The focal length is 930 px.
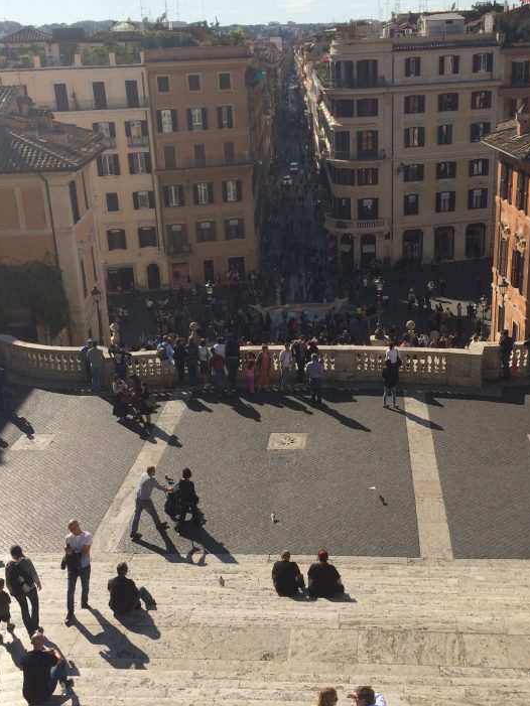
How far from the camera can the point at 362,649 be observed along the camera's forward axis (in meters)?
14.1

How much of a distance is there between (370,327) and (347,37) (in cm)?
2750

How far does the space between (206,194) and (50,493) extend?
158 ft

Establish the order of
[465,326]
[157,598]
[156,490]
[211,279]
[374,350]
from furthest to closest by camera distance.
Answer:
[211,279] > [465,326] > [374,350] > [156,490] > [157,598]

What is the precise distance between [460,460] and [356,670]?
888cm

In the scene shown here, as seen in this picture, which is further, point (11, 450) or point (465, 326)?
point (465, 326)

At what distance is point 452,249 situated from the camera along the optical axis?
70.6 m

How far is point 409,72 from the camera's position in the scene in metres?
65.9

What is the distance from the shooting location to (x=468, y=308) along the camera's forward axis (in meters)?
53.3

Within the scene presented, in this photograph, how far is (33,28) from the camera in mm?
78094

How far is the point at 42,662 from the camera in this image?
12468mm

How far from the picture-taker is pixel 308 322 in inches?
1997

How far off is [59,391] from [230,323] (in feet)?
70.7

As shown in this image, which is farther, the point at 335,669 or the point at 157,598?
the point at 157,598

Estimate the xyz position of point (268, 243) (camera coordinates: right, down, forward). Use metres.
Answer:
(0.31, -9.34, 79.82)

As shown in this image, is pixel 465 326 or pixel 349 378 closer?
pixel 349 378

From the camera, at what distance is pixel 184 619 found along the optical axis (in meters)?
15.3

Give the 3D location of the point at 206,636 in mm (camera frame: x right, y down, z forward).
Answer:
(-941, 4519, 14770)

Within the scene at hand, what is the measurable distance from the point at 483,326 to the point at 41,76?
34.3 meters

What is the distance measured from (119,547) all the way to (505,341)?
12.3 metres

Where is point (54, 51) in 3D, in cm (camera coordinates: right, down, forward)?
(-1451, -2080, 6560)

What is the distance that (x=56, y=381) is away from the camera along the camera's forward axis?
2771 cm

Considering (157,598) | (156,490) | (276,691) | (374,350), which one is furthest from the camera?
(374,350)
